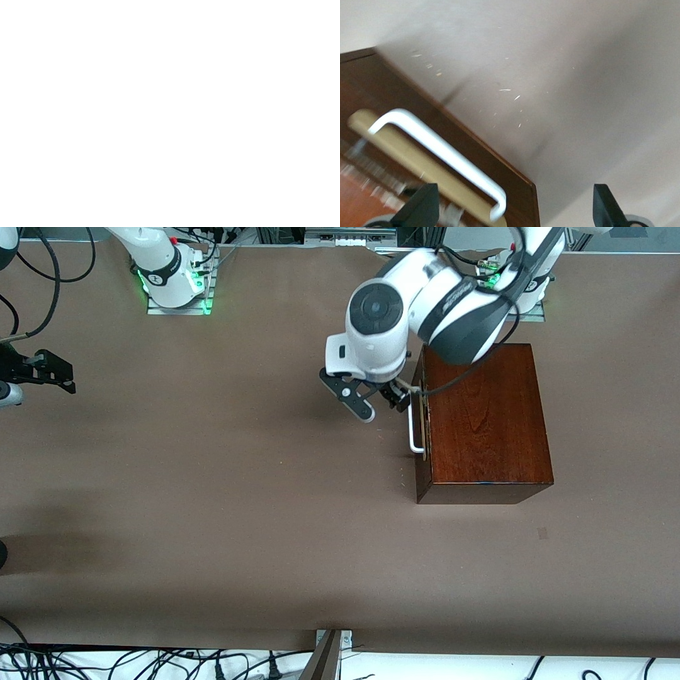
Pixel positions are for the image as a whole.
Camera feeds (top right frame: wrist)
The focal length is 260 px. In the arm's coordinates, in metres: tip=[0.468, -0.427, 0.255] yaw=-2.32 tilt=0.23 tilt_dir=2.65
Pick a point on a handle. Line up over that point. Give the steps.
Handle: pixel (444, 155)
Going straight down, the gripper lands at: (517, 82)
Gap right in the picture ≈ -0.077 m
Gap up in the picture ≈ -0.033 m
Picture right, in the arm's axes = (cos(yaw), sin(yaw)) = (cos(-2.32), sin(-2.32)) = (-0.681, -0.732)
Picture up, in the arm's axes = (-sin(yaw), cos(yaw)) = (0.732, -0.681)
Move = gap right * picture right + gap up * picture up = -0.077 * (-0.681, -0.732) + (-0.033) * (0.732, -0.681) = (0.028, 0.079) m
New position = tip + move = (0.468, -0.427) + (0.028, 0.079) = (0.496, -0.348) m
Length of the move = sqrt(0.028^2 + 0.079^2) = 0.084 m
Already lined up (within 0.02 m)? 0.084 >= 0.02, so no
